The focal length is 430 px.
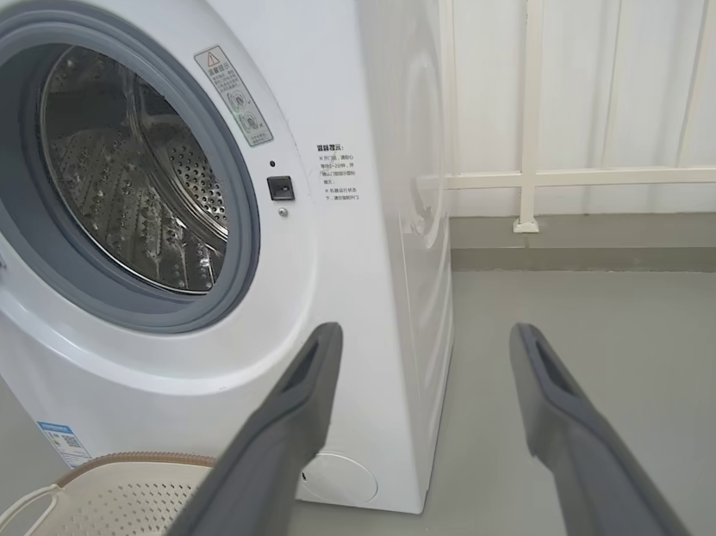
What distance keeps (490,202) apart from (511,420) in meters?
0.683

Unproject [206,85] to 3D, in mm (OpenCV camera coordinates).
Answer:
(-122, -148, 358)

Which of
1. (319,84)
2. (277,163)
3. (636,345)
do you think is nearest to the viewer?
(319,84)

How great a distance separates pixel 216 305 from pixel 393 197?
0.229m

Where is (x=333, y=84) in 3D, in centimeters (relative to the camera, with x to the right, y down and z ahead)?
(-1.7, -13.2, 31.0)

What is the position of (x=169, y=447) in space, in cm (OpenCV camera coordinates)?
(-25.1, 24.1, 59.9)

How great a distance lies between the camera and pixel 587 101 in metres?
0.975

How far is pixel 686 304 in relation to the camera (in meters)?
0.836

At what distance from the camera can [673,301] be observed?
2.804 feet

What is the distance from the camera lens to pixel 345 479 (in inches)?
20.98

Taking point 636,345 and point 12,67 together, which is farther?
point 636,345

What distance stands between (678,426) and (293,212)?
649mm

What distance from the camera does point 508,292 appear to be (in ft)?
3.267

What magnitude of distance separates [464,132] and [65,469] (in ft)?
3.531

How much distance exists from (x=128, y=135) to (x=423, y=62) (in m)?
0.454

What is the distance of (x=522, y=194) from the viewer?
107.8 centimetres

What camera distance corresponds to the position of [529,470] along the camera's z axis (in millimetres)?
581

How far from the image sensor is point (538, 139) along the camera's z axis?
1.011 meters

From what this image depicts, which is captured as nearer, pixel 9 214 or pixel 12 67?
pixel 12 67

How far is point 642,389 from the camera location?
2.179 feet

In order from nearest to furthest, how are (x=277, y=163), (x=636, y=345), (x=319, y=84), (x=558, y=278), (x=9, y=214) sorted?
(x=319, y=84) < (x=277, y=163) < (x=9, y=214) < (x=636, y=345) < (x=558, y=278)

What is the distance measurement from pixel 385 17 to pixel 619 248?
897 mm

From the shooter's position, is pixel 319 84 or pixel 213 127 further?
pixel 213 127
